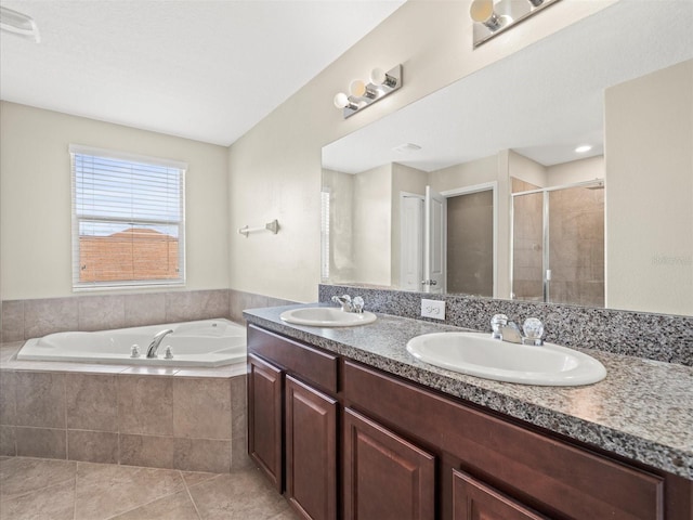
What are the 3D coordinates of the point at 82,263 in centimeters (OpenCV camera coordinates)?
(-230, 3, 298)

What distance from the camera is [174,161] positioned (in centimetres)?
340

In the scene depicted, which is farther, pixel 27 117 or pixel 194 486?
pixel 27 117

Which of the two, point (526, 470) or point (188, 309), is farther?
point (188, 309)

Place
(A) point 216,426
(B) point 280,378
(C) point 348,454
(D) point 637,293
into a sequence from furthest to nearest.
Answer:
(A) point 216,426 → (B) point 280,378 → (C) point 348,454 → (D) point 637,293

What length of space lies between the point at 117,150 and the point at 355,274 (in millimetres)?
2589

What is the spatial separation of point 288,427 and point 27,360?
1.90m

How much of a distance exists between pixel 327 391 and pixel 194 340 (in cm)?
223

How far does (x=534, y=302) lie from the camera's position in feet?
4.06

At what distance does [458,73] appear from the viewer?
1.44m

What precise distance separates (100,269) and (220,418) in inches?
78.5

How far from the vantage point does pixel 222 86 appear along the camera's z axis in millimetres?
2459

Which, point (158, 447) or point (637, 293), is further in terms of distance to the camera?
point (158, 447)

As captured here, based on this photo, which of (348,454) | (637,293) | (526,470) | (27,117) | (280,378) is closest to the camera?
(526,470)

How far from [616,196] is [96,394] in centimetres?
274

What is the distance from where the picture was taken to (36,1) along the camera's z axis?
166 centimetres

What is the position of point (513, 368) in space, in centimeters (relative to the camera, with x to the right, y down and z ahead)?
(54, 35, 110)

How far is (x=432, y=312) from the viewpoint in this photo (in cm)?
156

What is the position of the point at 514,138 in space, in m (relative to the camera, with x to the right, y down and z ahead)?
(0.65, -0.47, 1.33)

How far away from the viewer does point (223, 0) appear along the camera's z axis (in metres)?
1.66

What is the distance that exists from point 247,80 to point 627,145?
225cm

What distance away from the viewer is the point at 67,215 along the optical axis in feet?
9.48

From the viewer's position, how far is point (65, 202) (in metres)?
2.88
